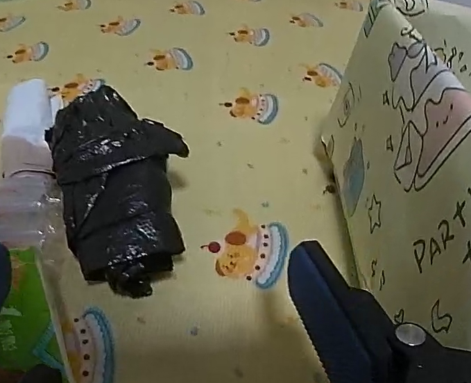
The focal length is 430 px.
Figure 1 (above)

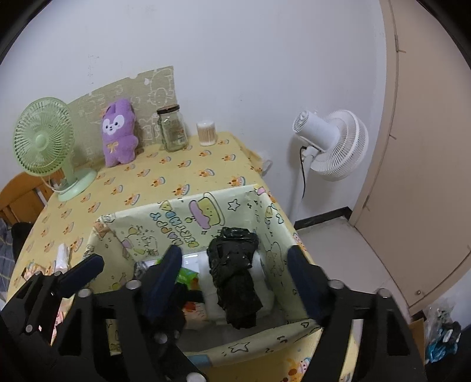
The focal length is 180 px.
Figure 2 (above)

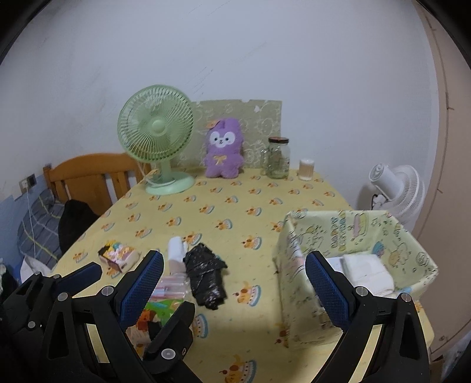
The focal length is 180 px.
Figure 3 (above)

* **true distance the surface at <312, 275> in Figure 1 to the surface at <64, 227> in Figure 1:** 4.3 inches
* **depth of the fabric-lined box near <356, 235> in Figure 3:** 9.3 inches
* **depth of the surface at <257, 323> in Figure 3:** 7.4 inches
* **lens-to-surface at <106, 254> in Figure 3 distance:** 10.1 inches
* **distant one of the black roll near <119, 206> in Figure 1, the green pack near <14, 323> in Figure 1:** the black roll
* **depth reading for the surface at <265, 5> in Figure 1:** 16.4 inches
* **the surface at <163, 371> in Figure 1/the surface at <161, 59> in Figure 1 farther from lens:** the surface at <161, 59> in Figure 1
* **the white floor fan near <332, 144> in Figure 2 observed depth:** 21.3 inches
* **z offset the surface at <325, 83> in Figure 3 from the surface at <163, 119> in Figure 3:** 5.4 inches
